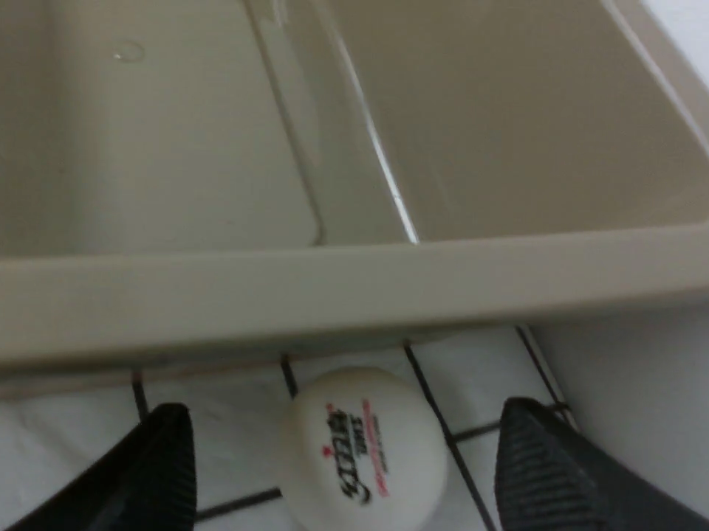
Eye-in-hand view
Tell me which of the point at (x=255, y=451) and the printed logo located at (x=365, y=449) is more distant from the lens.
the point at (x=255, y=451)
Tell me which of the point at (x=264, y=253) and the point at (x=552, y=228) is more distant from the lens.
the point at (x=552, y=228)
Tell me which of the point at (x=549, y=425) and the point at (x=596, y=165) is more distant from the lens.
the point at (x=596, y=165)
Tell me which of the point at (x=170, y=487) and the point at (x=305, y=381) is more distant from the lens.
the point at (x=305, y=381)
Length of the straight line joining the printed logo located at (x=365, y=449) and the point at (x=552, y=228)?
0.083m
